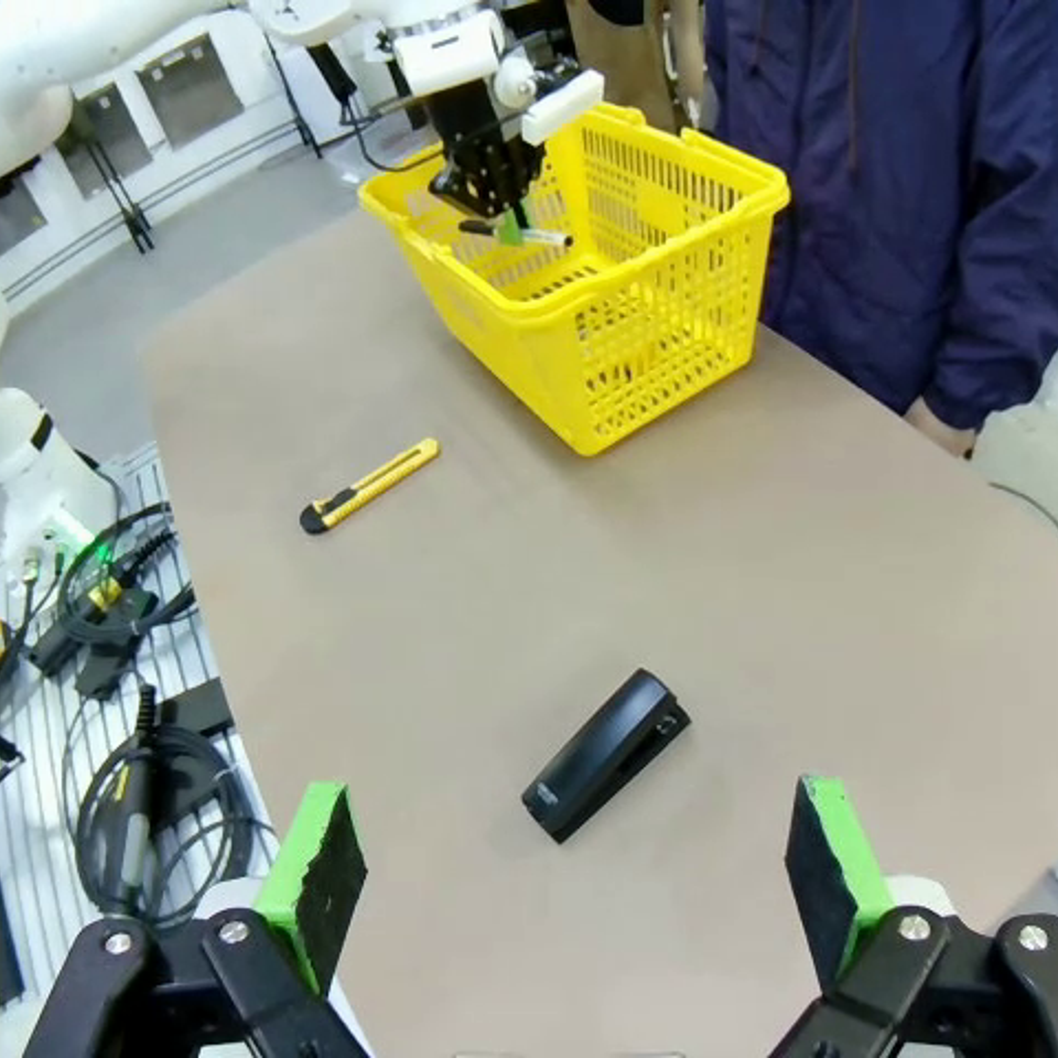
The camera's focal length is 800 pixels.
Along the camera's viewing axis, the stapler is 469 mm out.
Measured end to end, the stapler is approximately 113 mm.
